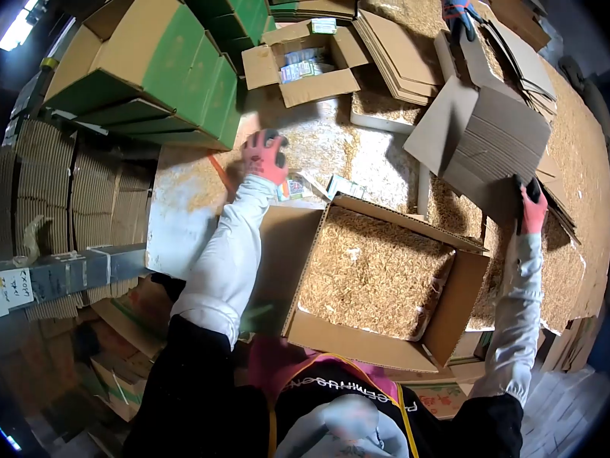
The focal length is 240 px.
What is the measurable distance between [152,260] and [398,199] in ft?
2.410

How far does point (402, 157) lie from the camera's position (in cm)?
55.6

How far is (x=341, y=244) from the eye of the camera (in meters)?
0.370

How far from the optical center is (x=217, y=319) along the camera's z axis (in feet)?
0.827

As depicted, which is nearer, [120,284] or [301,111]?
[301,111]

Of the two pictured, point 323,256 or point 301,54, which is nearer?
point 323,256

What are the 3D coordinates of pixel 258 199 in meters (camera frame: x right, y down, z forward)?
(-0.083, -0.052, 0.411)

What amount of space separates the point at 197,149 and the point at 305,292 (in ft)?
1.584

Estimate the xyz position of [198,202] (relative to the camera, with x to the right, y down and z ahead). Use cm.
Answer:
(-29.1, -7.2, 59.5)

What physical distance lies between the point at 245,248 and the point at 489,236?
578 millimetres

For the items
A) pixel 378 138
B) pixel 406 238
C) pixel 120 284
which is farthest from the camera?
pixel 120 284

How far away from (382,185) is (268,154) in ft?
1.006

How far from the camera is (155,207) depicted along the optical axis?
608 mm

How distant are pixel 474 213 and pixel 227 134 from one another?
64.9cm

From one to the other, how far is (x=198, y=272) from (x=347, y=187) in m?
0.397

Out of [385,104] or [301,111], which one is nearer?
[385,104]

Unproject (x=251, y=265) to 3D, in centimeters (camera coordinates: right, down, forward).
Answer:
(-8.3, 5.8, 35.8)

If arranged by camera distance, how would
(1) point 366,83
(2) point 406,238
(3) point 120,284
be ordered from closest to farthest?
(2) point 406,238
(1) point 366,83
(3) point 120,284

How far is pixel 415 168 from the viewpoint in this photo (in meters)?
0.552

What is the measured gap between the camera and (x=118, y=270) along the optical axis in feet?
1.595

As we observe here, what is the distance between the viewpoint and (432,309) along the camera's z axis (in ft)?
1.176

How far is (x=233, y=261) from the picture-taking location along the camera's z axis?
0.339m

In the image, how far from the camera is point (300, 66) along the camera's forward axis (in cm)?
53.0
